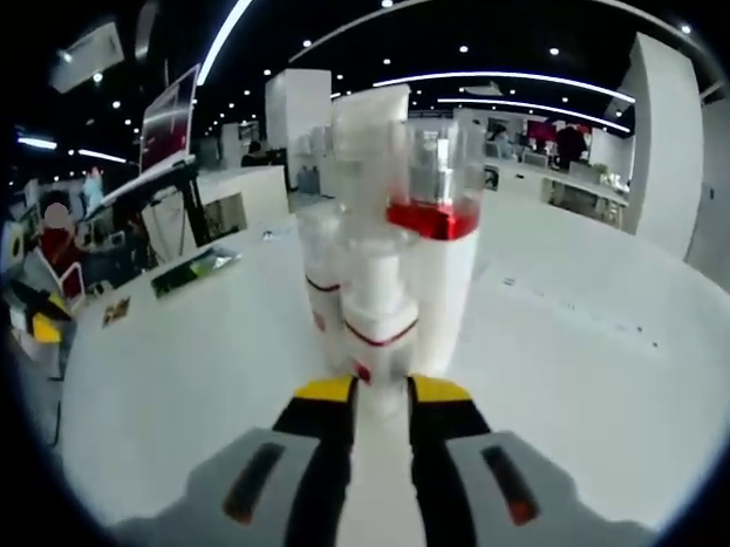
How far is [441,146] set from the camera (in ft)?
0.285

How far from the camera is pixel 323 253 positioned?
0.412 feet

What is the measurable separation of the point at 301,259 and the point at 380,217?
242 mm

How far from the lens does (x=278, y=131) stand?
12.641 ft

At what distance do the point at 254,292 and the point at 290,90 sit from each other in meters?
4.714

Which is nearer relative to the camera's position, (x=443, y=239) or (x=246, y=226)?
(x=443, y=239)

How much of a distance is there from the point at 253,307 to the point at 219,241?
27.3 cm

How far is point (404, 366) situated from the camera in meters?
0.116

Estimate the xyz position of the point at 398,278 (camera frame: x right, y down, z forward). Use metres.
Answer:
(0.014, 0.002, 0.100)

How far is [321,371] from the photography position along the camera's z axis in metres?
0.181

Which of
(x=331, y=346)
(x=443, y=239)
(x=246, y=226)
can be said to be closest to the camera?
(x=443, y=239)

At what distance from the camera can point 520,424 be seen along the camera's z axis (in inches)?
4.71

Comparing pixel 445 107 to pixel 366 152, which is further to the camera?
pixel 445 107

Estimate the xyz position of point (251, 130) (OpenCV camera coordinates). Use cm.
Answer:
(-252.1, -306.3, 427.1)

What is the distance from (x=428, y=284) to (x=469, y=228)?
3.0 centimetres

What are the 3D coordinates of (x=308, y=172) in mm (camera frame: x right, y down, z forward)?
(-989, -1732, 3930)

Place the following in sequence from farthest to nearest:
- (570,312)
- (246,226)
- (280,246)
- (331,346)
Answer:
(246,226) > (280,246) > (570,312) > (331,346)

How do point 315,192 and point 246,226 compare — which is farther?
point 315,192

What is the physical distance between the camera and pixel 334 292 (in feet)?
0.443

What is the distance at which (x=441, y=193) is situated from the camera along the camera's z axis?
9.4 cm

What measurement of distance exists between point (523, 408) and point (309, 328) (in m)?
0.194

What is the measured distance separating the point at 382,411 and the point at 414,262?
96 mm

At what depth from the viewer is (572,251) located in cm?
33.1
